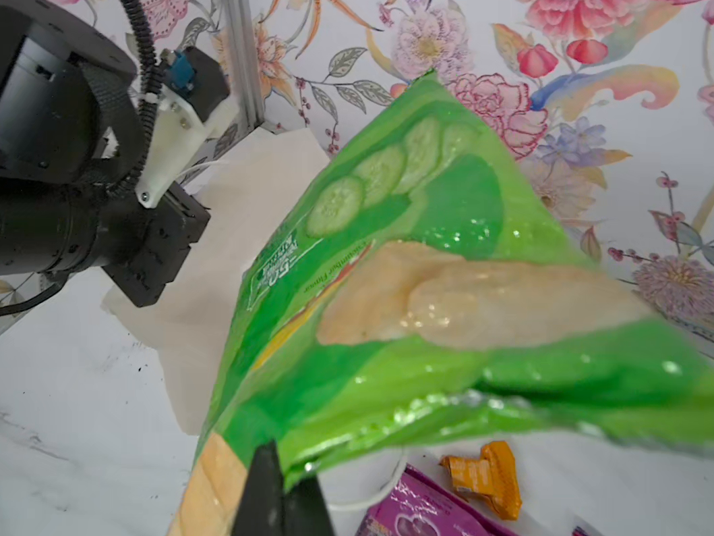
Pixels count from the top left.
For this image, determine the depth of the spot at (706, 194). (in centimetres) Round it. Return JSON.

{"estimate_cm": 58}

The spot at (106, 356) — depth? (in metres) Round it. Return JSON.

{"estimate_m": 0.59}

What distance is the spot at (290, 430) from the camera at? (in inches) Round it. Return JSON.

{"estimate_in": 3}

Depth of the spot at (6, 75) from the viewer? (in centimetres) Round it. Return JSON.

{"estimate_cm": 15}

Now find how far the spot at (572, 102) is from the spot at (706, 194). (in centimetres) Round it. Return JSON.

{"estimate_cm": 17}

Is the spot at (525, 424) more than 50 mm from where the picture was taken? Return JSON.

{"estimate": true}

